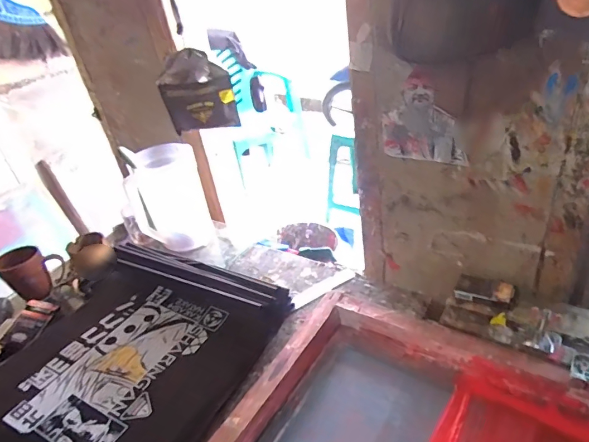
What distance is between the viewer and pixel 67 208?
186.5cm

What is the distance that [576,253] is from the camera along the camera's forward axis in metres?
0.626

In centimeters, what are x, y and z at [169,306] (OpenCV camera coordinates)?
(-22.7, 15.8, 78.3)

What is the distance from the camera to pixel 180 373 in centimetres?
65.1

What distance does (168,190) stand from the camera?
929mm

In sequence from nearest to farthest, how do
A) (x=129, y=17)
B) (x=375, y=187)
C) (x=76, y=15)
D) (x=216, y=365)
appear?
(x=216, y=365), (x=375, y=187), (x=129, y=17), (x=76, y=15)

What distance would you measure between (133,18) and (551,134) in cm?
82.6

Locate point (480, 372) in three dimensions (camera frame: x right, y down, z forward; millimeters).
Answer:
(274, 223, 581)

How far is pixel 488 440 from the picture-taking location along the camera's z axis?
1.681 feet

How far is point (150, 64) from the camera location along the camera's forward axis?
0.978 metres

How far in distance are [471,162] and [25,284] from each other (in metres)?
0.913

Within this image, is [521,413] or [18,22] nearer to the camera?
[521,413]

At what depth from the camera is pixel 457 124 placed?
627mm

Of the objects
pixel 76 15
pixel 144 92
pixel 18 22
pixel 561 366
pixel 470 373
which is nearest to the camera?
pixel 561 366

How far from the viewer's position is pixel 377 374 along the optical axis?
59.5cm

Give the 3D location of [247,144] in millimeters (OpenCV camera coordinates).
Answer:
(-285, -482, 2664)

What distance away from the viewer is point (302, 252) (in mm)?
1139

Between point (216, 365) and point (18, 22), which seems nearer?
point (216, 365)

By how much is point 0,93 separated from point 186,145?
1569mm

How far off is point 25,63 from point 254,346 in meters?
2.003

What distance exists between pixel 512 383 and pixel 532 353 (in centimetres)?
5.2

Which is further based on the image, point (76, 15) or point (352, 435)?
point (76, 15)

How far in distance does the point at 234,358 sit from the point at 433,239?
0.415m
